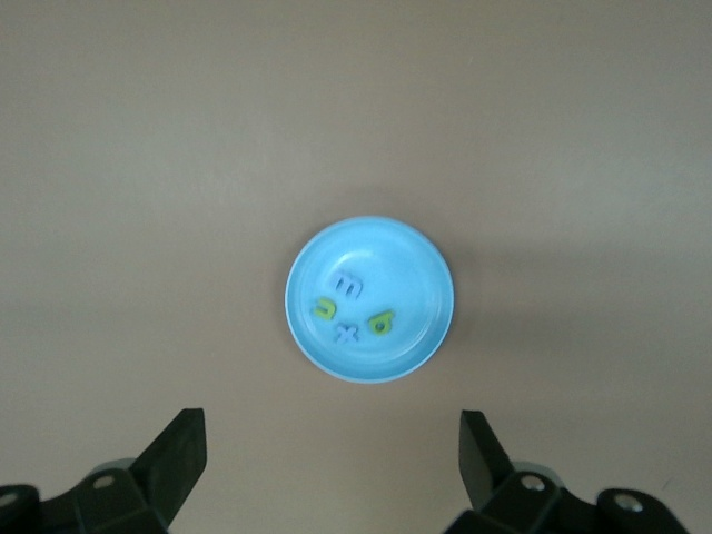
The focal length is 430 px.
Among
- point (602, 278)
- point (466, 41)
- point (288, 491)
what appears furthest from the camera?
point (288, 491)

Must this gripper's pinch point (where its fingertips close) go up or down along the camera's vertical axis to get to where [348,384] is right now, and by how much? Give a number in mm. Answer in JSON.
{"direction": "down", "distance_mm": 83}

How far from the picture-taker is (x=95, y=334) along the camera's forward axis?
21.71 inches

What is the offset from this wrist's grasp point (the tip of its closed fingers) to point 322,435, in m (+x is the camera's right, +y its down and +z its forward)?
(-0.039, 0.154, 0.403)

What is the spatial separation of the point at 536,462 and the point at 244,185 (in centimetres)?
52.1

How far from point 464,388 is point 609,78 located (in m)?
0.414

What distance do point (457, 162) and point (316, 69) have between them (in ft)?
0.658

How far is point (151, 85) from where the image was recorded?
510 millimetres

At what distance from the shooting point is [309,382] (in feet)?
1.828

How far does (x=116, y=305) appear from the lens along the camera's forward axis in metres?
0.546

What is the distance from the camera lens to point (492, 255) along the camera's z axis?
0.533 meters

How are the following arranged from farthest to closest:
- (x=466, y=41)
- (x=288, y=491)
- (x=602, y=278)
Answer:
(x=288, y=491) → (x=602, y=278) → (x=466, y=41)

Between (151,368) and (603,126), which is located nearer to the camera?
(603,126)

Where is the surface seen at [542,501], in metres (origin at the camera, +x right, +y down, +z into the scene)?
(0.042, 0.052, 0.097)

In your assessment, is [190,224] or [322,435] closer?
[190,224]

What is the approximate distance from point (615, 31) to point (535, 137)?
147 millimetres

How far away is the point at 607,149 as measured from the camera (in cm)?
51.4

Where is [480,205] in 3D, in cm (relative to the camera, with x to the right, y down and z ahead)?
(14.7, -8.1, 52.5)

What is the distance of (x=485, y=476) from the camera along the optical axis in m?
0.118

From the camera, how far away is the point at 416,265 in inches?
20.86

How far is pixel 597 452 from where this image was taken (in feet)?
1.853

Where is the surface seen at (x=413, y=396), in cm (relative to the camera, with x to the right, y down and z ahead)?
(6.9, 16.2, 55.8)

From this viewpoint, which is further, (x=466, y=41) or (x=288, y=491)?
(x=288, y=491)

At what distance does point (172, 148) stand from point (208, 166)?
4.8cm

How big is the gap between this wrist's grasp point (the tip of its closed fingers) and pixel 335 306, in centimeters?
37.4

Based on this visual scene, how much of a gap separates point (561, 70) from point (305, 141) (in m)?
0.313

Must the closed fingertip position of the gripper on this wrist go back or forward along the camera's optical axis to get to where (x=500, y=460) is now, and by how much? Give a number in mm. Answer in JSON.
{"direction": "back", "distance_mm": 48}
